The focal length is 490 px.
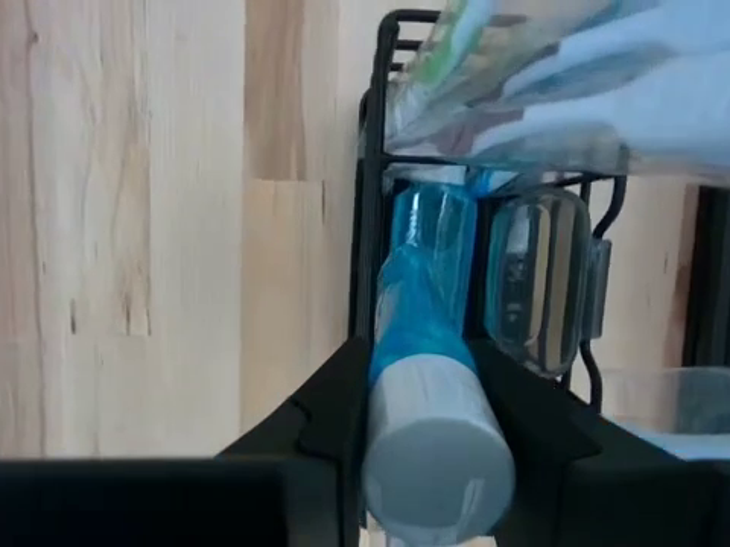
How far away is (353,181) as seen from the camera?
0.24 metres

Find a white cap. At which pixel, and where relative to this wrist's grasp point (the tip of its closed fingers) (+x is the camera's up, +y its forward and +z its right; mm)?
(428, 403), offset (1, -40, -3)

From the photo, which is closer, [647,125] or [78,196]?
[647,125]

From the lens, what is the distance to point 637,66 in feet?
0.27

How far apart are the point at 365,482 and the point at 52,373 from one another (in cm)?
23.4

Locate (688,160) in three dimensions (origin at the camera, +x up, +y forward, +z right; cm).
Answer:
(1.8, 7.8, 5.2)

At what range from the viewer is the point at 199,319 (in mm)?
243

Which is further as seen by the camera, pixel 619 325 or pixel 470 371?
pixel 619 325

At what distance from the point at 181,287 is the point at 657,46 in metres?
0.22

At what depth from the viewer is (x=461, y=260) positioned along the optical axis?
204mm

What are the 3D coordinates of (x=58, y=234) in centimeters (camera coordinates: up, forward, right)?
(1.9, 23.7, -14.7)

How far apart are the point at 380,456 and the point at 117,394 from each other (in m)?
0.22

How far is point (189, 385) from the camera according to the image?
0.25 metres

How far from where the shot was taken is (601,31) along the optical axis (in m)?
0.09

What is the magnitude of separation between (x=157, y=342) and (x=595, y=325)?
0.20 metres

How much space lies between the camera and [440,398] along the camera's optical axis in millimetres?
70

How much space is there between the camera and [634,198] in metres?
0.24
